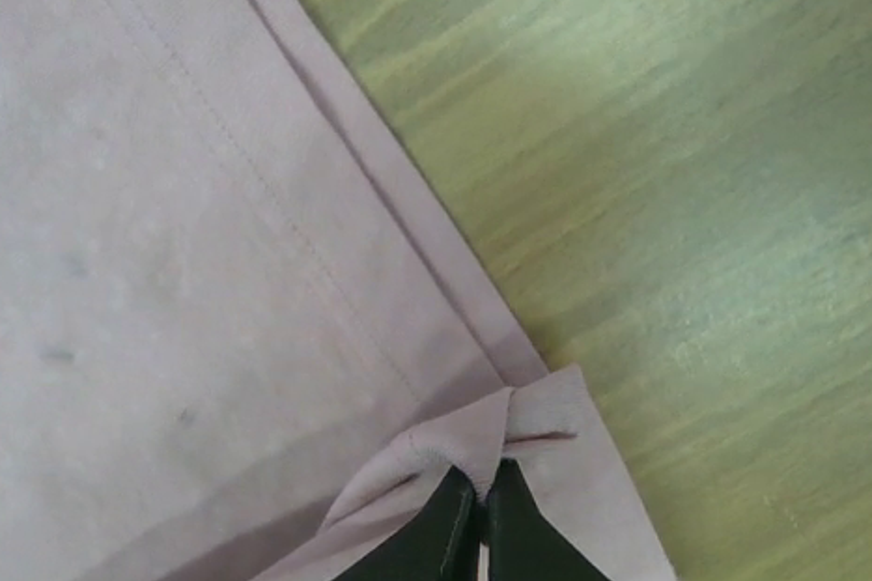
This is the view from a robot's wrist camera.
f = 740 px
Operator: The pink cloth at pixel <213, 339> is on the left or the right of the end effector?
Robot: left
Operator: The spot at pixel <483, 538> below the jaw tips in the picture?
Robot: yes
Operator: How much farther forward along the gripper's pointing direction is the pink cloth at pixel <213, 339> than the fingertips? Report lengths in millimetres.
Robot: 38mm
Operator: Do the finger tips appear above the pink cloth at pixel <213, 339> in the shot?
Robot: no
